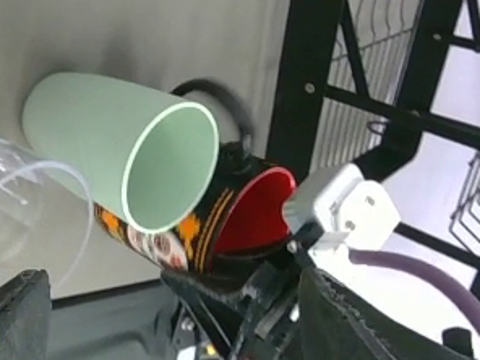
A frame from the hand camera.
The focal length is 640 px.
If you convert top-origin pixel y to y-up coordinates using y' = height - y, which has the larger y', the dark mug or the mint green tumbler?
the mint green tumbler
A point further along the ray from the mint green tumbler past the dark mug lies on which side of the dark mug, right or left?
right
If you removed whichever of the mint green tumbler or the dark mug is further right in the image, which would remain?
the mint green tumbler
